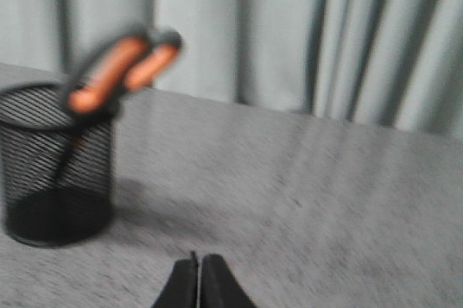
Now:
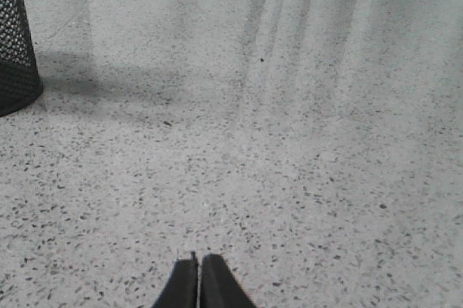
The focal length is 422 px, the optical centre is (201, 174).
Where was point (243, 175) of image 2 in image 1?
out of view
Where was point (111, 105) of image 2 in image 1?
[168, 240]
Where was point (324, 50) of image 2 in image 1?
[356, 198]
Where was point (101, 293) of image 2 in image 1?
out of view
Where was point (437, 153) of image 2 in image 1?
out of view
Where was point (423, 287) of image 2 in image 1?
out of view
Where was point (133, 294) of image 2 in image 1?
out of view
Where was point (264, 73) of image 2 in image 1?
[301, 218]
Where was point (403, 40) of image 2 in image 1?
[431, 193]
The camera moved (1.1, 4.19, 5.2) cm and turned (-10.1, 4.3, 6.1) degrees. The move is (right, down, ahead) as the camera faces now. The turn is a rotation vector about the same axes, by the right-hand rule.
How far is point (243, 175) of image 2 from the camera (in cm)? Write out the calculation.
Same point in image 1: out of view, so can't triangulate
Estimated depth ≈ 22.0 cm
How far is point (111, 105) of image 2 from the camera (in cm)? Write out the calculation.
Same point in image 1: (168, 240)
Lens distortion: small
With the camera's turn undone = (168, 240) rotated by (10.1, -4.3, -6.1) degrees = (140, 170)
Parallax in y = 170 − 105 = 65 px
Pixels from centre = 170 − 174 = -4 px
Depth = (focal length × move down − pixels from centre × move ahead) ÷ parallax = (422 × 4.19 − (-4) × 5.2) ÷ 65 = (1768.18 − (-20.8)) ÷ 65 = 1788.98 ÷ 65 = 27.5 cm
